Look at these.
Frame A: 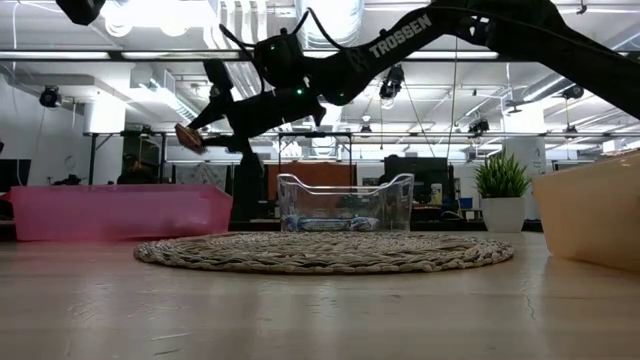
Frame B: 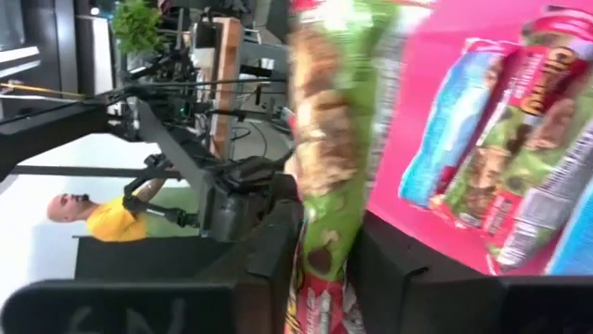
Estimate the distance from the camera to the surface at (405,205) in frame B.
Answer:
26.8 cm or so.
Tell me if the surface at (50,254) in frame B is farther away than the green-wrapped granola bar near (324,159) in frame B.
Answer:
Yes.
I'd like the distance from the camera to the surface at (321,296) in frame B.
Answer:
It's about 8.9 cm away.
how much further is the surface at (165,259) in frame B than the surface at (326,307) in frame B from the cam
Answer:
My estimate is 288.5 cm.
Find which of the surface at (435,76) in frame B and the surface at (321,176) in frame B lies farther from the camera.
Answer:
I think the surface at (435,76) in frame B.
